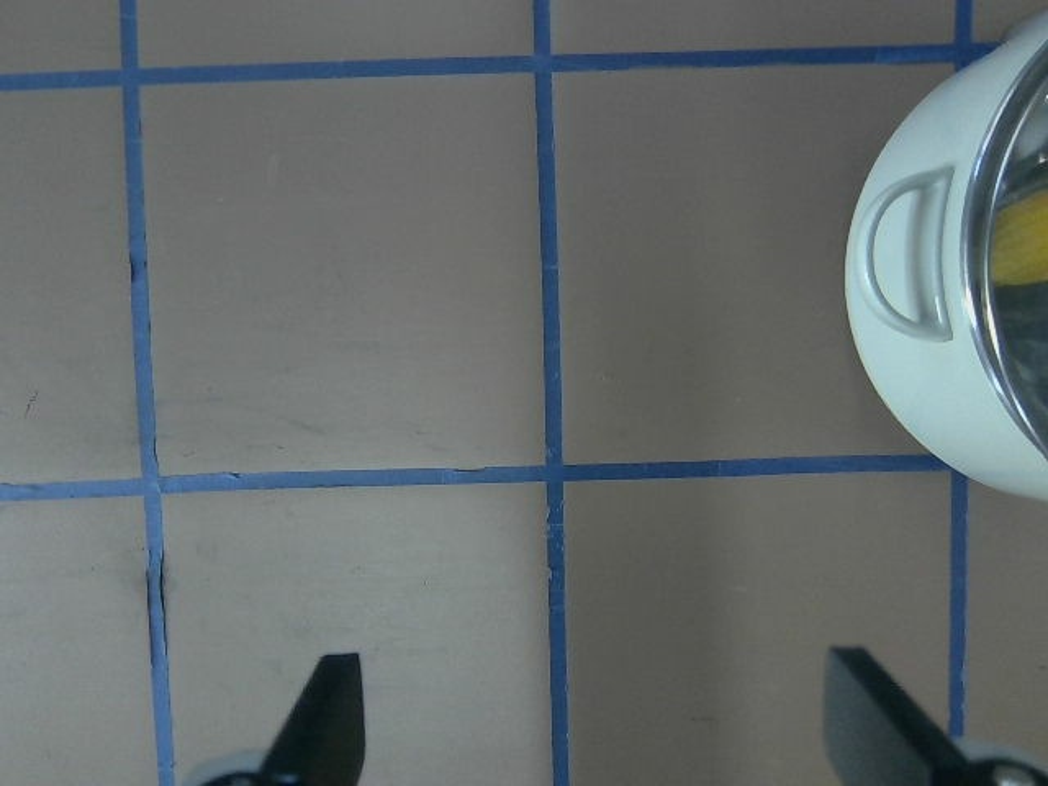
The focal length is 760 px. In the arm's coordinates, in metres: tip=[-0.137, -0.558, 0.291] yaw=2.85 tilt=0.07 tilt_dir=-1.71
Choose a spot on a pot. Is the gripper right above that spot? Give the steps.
Pot: pixel (917, 328)
Spot straight below the gripper: (555, 473)
Offset right in the image ≈ 0.153 m
Offset up in the image ≈ 0.079 m
Image right, in the arm's axes = (cos(yaw), sin(yaw)) = (cos(2.85), sin(2.85)) = (-0.958, 0.287)
Image up, in the arm's axes = (-sin(yaw), cos(yaw)) = (-0.287, -0.958)
Move = offset right · image right + offset up · image up = 0.153 · (-0.958, 0.287) + 0.079 · (-0.287, -0.958) = (-0.169, -0.032) m
Target = tip + move = (-0.137, -0.558) + (-0.169, -0.032) = (-0.306, -0.590) m
Distance to move = √((-0.169)² + (-0.032)²) = 0.172 m
Lined up (within 0.02 m)? 0.172 ≥ 0.02, so no
